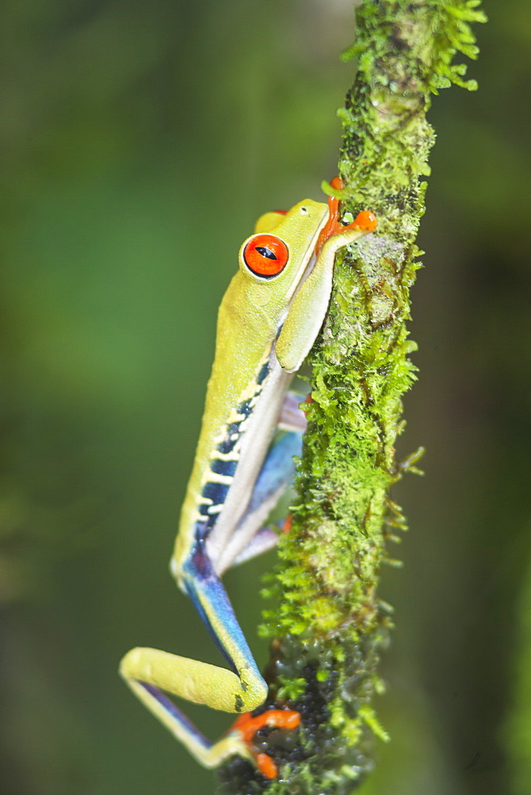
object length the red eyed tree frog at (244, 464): 7.7cm.
